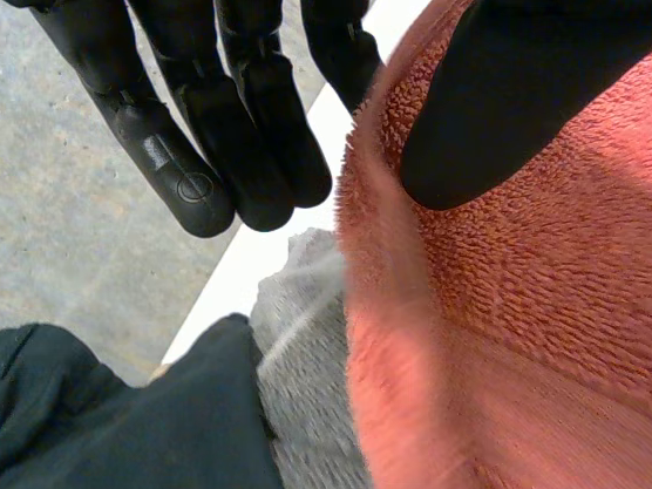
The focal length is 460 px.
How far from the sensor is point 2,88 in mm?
458

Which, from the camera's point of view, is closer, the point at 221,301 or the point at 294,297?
the point at 294,297

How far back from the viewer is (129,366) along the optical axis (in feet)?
1.915

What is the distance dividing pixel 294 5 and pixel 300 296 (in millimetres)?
480

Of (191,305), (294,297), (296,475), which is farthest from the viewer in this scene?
(191,305)

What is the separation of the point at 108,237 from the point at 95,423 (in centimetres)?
29.8

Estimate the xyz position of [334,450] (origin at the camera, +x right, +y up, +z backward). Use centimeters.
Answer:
(0.3, -6.8, -15.2)

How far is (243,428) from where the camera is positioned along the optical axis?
168 millimetres

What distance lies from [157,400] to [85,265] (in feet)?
1.308

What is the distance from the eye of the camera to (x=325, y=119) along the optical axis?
1.796 ft

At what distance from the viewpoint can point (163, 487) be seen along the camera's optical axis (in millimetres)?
162

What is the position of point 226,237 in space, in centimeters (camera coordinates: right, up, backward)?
(-12.9, 0.9, -59.7)

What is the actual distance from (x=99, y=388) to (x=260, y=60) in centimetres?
29.4

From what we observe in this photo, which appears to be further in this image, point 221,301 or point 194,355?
point 221,301

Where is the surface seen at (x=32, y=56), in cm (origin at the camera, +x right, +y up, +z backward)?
(-30.3, 19.4, -46.1)

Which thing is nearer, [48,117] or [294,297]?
[294,297]

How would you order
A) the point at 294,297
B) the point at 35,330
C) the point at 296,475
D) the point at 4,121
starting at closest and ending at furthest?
the point at 296,475
the point at 294,297
the point at 35,330
the point at 4,121

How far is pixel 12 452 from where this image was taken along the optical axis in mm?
251

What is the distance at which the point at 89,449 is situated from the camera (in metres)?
0.193

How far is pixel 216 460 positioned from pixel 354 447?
50mm

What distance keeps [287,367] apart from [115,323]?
1.496ft

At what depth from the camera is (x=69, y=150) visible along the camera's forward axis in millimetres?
497

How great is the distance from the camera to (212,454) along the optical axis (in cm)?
16.5
